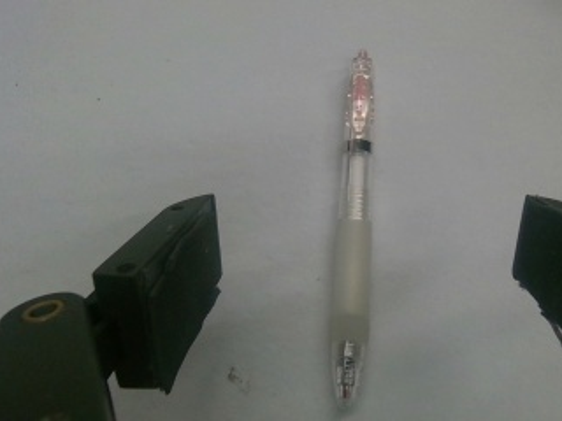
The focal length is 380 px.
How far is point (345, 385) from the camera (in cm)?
10.5
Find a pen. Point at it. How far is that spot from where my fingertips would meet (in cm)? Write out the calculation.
Where the fingertips would meet: at (362, 217), depth ≈ 11.2 cm
Pen: at (353, 237), depth ≈ 12.6 cm
Forward = object depth - fingertip depth = 12.6 - 11.2 = 1.4 cm
Right of the fingertips ≈ -0.2 cm
Down from the fingertips ≈ 0.7 cm
Distance = √(forward² + right² + down²) = √(1.4² + (-0.2)² + 0.7²) = 1.6 cm
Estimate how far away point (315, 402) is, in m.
0.105
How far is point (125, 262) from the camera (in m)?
0.065
